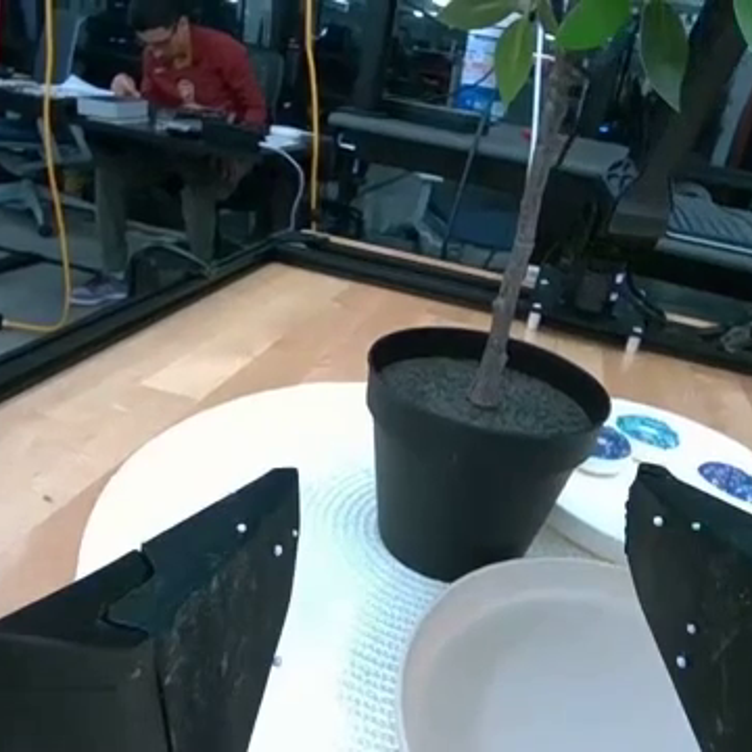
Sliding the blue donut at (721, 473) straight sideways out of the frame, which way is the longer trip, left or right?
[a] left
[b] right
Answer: a
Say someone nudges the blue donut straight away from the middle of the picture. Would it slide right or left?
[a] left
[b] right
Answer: b
